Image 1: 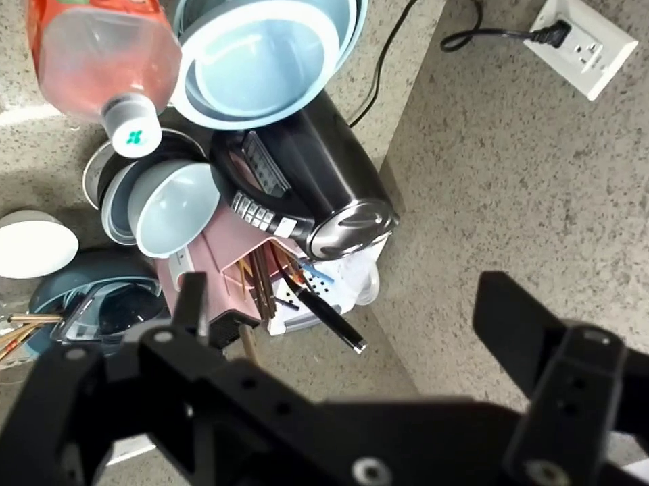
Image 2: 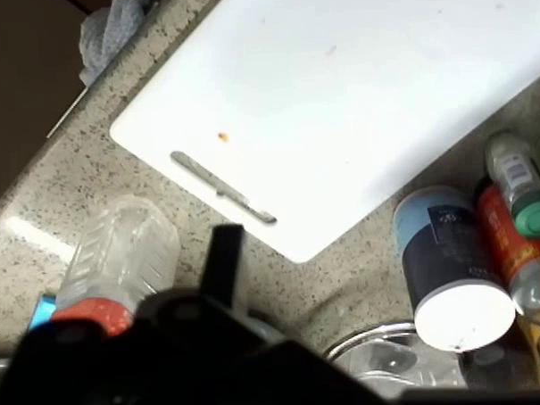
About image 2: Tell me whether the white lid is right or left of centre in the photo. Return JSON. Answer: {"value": "right"}
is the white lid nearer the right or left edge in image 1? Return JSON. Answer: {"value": "left"}
